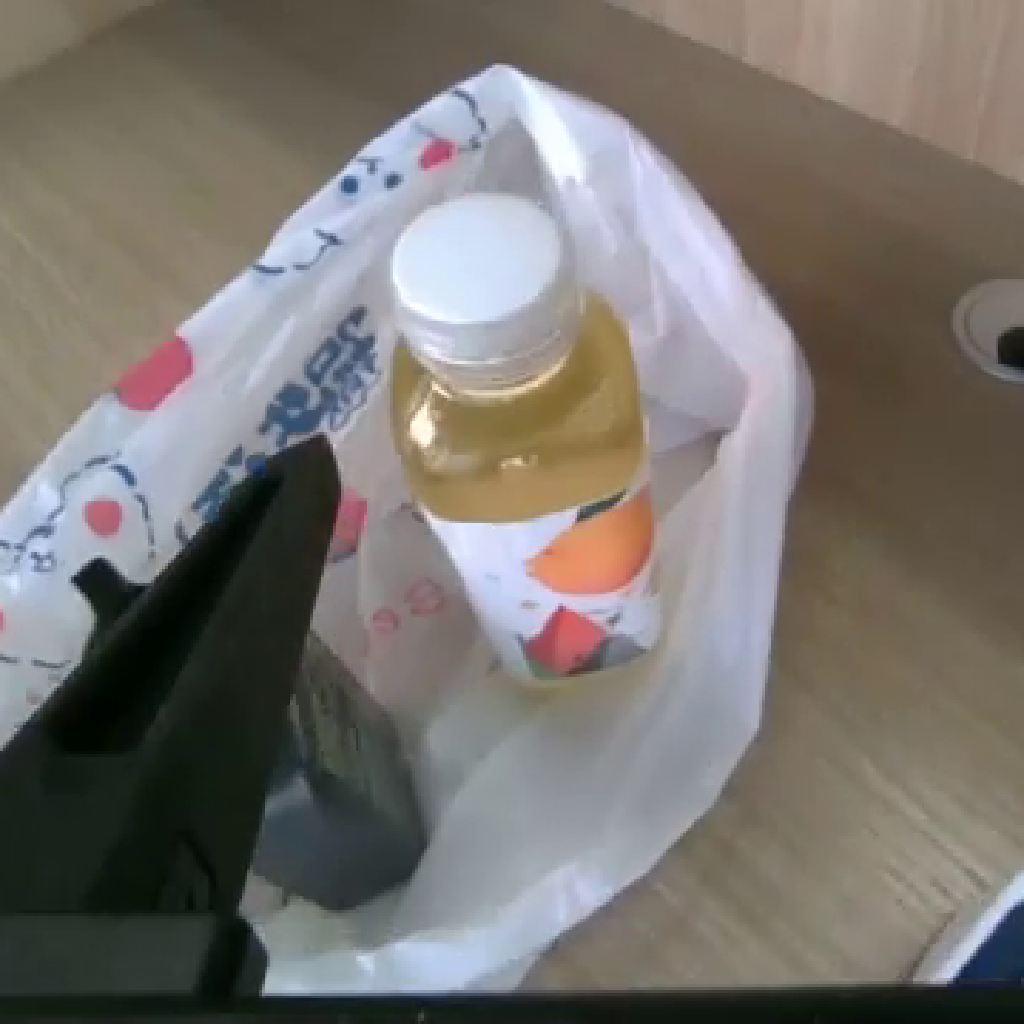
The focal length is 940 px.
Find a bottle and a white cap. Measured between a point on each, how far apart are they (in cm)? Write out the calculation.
Bottle: at (519, 425), depth: about 20.2 cm
White cap: at (479, 268), depth: about 18.4 cm
Gap across the image: about 3.0 cm
Depth gap = 20.2 - 18.4 = 1.8 cm
Distance = sqrt(gap across the image^2 + depth gap^2) = sqrt(3.0^2 + 1.8^2) = 3.5 cm
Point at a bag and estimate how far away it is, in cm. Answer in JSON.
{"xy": [567, 783], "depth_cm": 27.9}
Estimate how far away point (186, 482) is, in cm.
25.9
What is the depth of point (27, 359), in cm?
43.3
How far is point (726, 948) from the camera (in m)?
0.266
